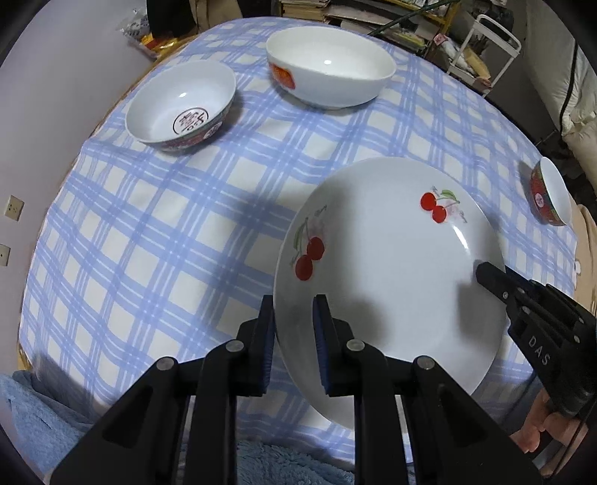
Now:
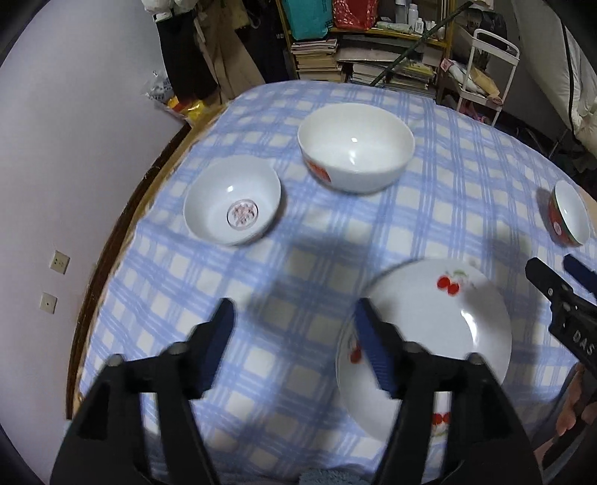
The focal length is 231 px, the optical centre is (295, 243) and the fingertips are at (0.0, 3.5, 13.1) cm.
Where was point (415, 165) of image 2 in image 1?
[393, 96]
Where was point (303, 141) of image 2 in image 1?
[271, 47]
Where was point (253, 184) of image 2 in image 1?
[207, 91]
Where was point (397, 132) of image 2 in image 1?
[377, 59]
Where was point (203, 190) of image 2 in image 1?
[152, 95]
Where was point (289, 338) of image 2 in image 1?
[224, 263]
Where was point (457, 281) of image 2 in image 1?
[445, 205]
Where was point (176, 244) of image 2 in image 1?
[115, 158]
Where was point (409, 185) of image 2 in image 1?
[384, 112]
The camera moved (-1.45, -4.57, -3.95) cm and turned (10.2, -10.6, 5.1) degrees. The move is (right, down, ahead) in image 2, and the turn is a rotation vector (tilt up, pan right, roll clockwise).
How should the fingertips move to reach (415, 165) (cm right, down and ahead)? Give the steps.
Same point in image 1: (393, 96)
Lens distortion: too large to triangulate
Depth ≈ 26.8 cm
Right of the camera ≈ 16.2 cm
Down from the camera ≈ -10.5 cm
Offset = (right, down, depth) - fingertips = (16.2, -10.5, 26.8) - (0.0, 3.5, 13.1) = (16.2, -14.0, 13.7) cm
Between the fingers? no
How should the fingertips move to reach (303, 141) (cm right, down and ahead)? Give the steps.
Same point in image 1: (271, 47)
Lens distortion: too large to triangulate
Depth ≈ 24.9 cm
Right of the camera ≈ 0.9 cm
Down from the camera ≈ -11.8 cm
Offset = (right, down, depth) - fingertips = (0.9, -11.8, 24.9) - (0.0, 3.5, 13.1) = (0.9, -15.3, 11.8) cm
Between the fingers? no
